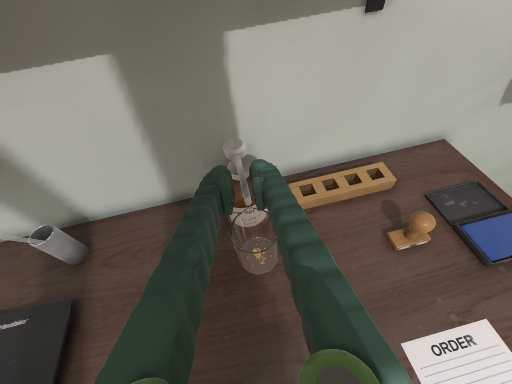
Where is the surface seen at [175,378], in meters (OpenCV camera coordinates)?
(-0.025, 0.057, 0.071)

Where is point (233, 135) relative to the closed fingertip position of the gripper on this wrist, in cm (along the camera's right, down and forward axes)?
(-2.5, -8.8, 16.3)

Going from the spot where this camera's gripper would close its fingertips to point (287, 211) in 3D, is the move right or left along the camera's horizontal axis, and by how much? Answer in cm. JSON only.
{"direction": "right", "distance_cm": 3.3}

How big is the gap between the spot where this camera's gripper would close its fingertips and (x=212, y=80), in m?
0.17

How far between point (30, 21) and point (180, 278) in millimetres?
317

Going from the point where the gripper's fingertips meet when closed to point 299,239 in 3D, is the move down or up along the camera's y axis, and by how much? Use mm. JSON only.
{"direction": "down", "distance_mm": 31}

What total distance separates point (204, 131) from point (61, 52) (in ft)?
0.62

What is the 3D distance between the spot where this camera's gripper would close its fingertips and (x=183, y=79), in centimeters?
18.0

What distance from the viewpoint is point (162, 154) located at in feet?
1.29

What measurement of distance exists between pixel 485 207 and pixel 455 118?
0.652 ft

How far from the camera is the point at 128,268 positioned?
0.41 metres

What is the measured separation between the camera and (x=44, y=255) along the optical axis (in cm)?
44.1

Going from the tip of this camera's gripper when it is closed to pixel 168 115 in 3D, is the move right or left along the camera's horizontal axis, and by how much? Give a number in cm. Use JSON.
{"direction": "left", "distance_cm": 11.6}

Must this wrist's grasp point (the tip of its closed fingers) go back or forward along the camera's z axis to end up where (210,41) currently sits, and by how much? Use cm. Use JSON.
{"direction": "forward", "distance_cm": 4.8}

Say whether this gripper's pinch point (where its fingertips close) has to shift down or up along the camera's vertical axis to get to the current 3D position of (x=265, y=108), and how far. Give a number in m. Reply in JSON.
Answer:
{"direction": "up", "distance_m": 0.125}

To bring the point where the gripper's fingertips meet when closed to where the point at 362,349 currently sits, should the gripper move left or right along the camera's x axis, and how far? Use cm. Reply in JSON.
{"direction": "right", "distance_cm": 4.2}

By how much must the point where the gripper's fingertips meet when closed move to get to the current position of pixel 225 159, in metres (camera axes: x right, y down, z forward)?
(-0.043, -0.053, 0.201)

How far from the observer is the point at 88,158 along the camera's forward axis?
0.37 m

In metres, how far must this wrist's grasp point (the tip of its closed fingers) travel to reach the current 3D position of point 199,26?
0.19

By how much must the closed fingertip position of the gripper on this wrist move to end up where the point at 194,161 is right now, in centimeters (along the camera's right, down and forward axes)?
(-9.8, -4.7, 18.8)
